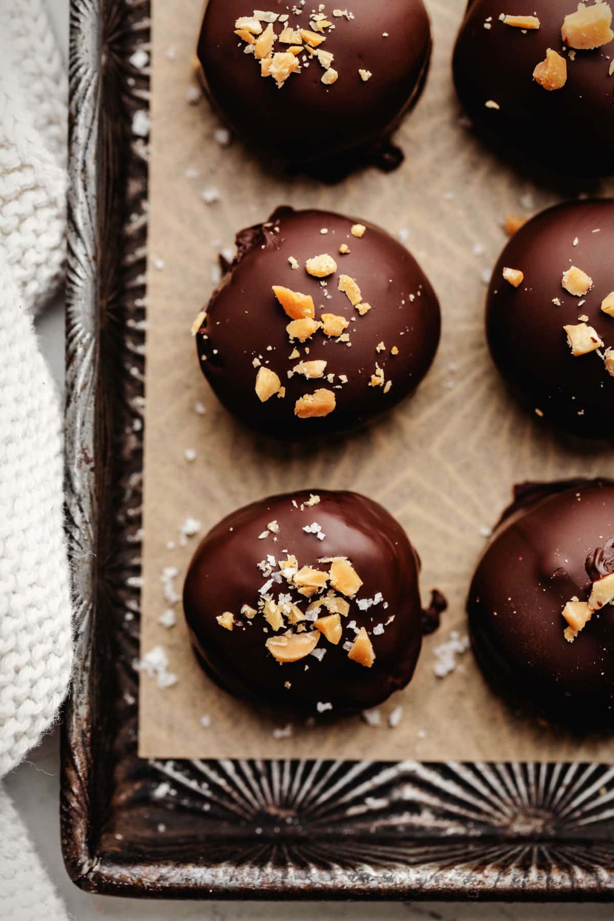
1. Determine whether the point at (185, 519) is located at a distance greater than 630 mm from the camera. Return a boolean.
false
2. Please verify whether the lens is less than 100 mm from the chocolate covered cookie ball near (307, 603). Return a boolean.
false
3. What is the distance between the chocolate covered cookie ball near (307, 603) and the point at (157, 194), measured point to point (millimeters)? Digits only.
86
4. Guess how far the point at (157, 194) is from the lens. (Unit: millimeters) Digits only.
267
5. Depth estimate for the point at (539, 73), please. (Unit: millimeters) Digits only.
248
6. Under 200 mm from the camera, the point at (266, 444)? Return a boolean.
false
